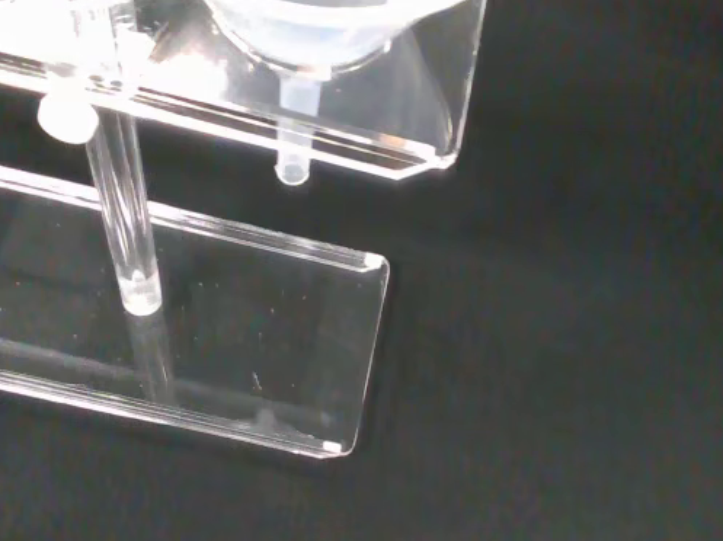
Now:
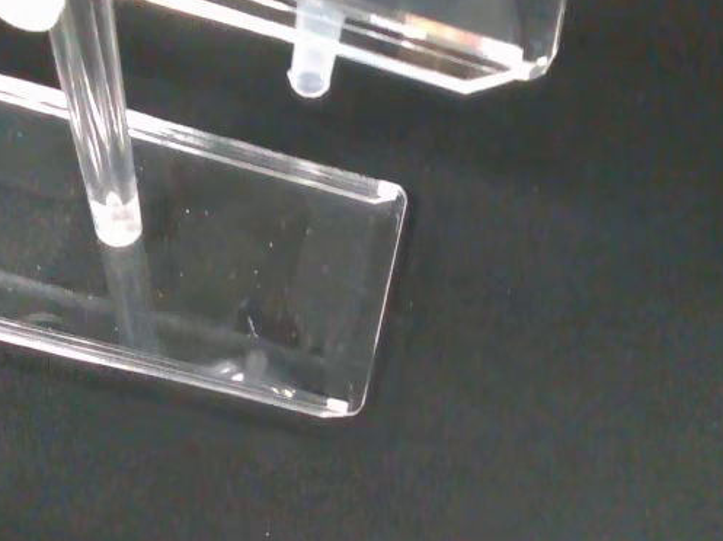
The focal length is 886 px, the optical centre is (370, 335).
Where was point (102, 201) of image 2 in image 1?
[128, 277]
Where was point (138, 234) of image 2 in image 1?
[159, 305]
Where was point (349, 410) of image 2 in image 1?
[343, 451]
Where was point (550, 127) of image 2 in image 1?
[515, 202]
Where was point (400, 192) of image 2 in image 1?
[384, 261]
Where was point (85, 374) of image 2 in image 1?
[114, 426]
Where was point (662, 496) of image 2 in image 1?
[622, 522]
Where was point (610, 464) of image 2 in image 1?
[575, 494]
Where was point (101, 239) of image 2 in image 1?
[127, 309]
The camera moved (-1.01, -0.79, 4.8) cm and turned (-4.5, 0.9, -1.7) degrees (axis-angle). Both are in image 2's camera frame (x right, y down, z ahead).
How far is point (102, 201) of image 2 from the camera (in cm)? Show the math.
In image 1: (128, 277)
Lens distortion: small
Without the rotation = (128, 277) rotated by (4.5, -0.9, 1.7) degrees = (114, 199)
Parallax in x = 114 - 102 = 12 px
Pixels from centre = 114 - 370 = -256 px
Depth = (focal length * move right - pixels from centre * move ahead) / parallax = (886 * (-1.01) - (-256) * 4.8) / 12 = (-894.86 - (-1228.8)) / 12 = 333.94 / 12 = 27.8 cm
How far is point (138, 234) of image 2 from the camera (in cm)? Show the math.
In image 1: (159, 305)
Lens distortion: small
Without the rotation = (159, 305) rotated by (4.5, -0.9, 1.7) degrees = (145, 228)
Parallax in x = 145 - 138 = 7 px, too small to triangulate
Estimated depth ≈ 31.7 cm
